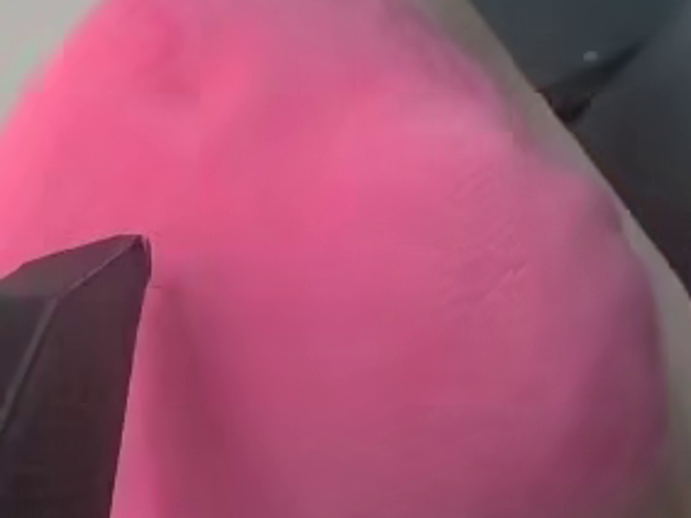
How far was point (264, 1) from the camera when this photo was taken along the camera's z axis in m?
0.122

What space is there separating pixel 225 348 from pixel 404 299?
2.0cm

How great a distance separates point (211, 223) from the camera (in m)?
0.106

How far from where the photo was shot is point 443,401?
9.3cm

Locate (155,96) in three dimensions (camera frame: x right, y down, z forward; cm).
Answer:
(-2.4, -2.0, 11.9)

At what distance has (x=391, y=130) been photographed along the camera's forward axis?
0.104m

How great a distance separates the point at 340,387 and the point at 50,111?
0.057 m

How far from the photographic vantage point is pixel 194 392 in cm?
10.2

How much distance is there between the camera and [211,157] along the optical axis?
11.0 centimetres

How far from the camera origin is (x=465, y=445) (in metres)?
0.094

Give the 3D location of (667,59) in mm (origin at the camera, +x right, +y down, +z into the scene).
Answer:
(113, -70, 335)

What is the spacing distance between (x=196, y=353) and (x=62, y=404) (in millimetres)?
29

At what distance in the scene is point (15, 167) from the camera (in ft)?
0.406

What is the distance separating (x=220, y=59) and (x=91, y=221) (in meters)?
0.025

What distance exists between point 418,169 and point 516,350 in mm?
21

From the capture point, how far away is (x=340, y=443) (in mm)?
96

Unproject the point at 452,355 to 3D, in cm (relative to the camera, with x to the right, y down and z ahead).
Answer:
(1.0, 0.9, 9.4)

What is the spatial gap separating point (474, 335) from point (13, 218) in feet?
0.201
